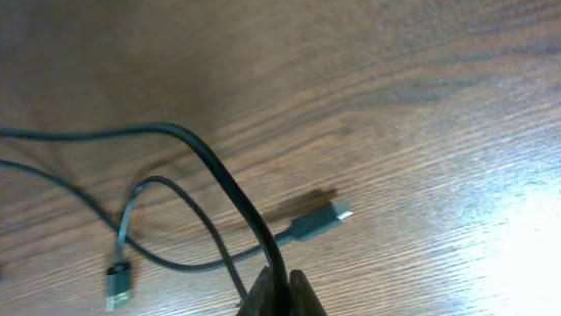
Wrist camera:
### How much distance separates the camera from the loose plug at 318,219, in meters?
0.173 m

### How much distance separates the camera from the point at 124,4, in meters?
0.177 m

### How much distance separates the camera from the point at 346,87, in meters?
0.161 m

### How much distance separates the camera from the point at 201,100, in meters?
0.177 m

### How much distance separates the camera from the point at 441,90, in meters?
0.153 m

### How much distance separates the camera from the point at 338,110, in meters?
0.164 m

